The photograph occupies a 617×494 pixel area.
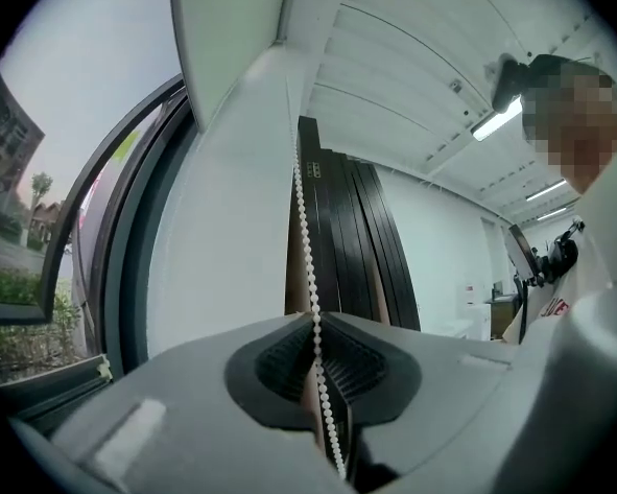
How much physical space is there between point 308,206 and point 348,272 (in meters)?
0.23

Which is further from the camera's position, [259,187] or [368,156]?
[368,156]

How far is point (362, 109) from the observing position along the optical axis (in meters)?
1.21

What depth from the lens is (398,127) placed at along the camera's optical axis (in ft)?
4.42

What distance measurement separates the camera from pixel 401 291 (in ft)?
1.56

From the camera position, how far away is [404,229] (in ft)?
5.41

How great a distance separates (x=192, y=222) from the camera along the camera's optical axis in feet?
0.81

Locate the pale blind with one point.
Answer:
(229, 34)

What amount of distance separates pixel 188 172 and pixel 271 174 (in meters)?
0.18

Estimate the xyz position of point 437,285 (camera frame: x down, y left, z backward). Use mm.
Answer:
(489, -1552, -1558)

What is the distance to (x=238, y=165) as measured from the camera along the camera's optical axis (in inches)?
11.31

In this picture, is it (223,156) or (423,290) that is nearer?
(223,156)

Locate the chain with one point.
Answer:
[303,224]

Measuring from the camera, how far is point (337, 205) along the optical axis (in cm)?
49.8

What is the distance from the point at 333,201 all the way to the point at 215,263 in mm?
392

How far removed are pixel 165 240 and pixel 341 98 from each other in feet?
5.79

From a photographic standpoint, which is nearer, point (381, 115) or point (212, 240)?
point (212, 240)

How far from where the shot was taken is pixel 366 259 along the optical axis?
0.47m

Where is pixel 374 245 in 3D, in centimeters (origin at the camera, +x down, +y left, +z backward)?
(-0.2, -21.5, -49.2)
